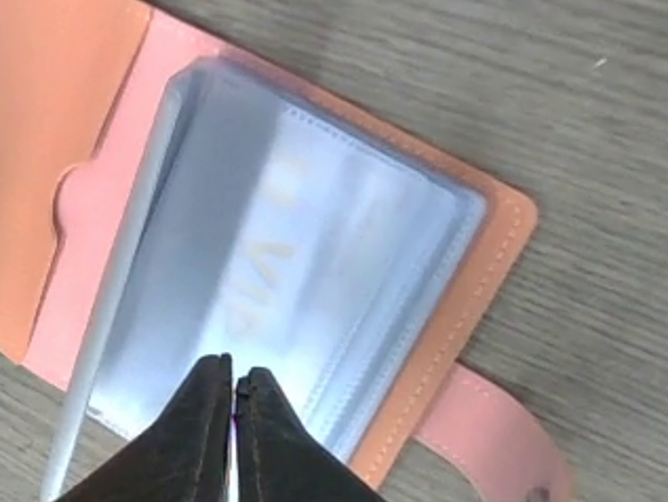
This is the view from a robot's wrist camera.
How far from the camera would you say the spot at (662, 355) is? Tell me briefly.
About 7.1 inches from the camera.

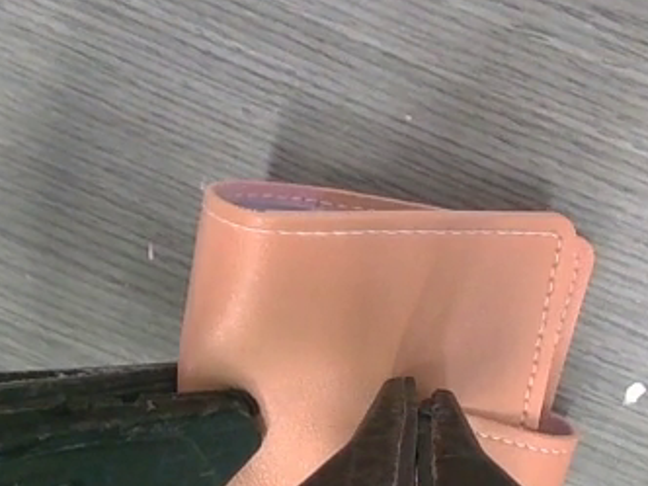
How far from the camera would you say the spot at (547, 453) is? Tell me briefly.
About 6.1 inches from the camera.

